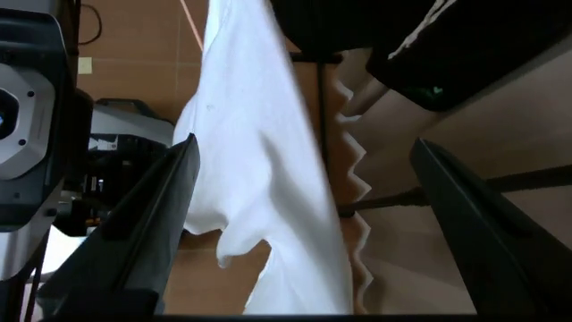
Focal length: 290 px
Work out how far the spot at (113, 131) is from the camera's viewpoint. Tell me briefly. Somewhere near 38.2 in.
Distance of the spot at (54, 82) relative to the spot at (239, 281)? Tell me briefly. Somewhere around 37.8 in.
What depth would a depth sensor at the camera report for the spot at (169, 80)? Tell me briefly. Depth: 46.5 in.
